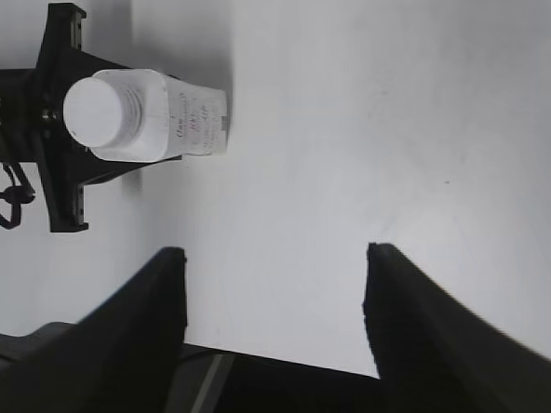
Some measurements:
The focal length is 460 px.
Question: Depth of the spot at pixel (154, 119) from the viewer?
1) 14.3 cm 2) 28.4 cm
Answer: 2) 28.4 cm

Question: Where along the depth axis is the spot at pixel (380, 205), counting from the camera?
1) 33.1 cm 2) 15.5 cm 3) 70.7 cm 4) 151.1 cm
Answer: 1) 33.1 cm

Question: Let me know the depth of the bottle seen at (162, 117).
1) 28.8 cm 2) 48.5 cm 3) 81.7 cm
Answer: 1) 28.8 cm

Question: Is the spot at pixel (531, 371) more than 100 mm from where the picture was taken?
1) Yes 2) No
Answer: 2) No

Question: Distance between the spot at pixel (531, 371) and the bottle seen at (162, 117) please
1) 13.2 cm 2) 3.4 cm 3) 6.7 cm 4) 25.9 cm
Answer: 4) 25.9 cm

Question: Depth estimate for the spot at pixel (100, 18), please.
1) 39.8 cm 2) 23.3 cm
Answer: 1) 39.8 cm

